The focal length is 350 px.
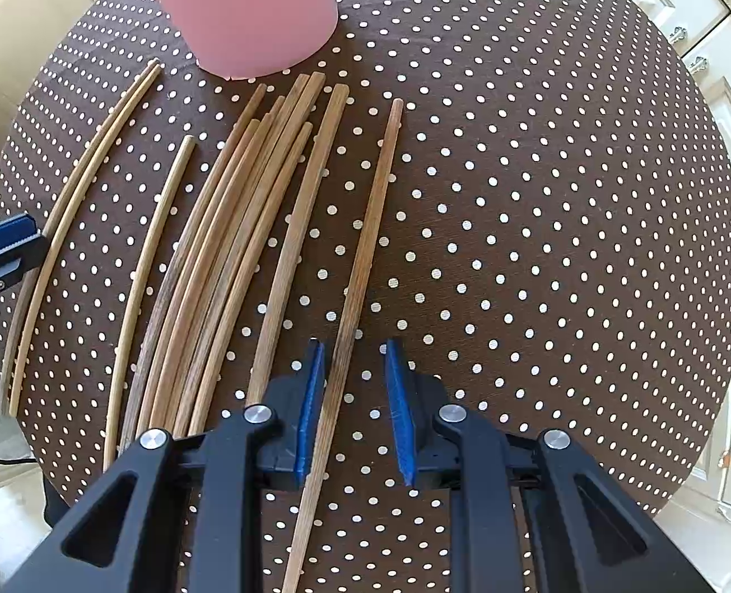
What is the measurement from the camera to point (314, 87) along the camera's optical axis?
0.387ft

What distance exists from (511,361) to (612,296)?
5.7 centimetres

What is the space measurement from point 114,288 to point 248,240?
0.216 feet

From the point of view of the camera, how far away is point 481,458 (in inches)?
2.52

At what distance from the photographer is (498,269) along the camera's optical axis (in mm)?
120

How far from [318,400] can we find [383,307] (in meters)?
0.041

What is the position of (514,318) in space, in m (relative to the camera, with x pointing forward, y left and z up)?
(0.119, -0.055, -0.009)

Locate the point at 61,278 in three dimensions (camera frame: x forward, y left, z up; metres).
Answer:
(0.115, 0.143, 0.004)

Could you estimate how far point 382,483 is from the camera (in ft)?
0.382

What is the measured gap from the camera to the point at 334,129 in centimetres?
11.8

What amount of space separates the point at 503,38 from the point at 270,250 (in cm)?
14.9

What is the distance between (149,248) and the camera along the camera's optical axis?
0.113 m

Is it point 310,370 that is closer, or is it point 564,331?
point 310,370

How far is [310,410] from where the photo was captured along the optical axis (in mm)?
82

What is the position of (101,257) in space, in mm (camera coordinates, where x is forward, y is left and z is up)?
(116, 114, 14)

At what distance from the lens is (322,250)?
11.8cm

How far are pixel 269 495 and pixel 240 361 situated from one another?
2.21 inches

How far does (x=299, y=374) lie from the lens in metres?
0.094

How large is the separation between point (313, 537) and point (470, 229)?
13.7 centimetres

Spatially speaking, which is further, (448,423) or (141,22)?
(141,22)

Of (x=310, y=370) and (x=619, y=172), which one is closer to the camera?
(x=310, y=370)
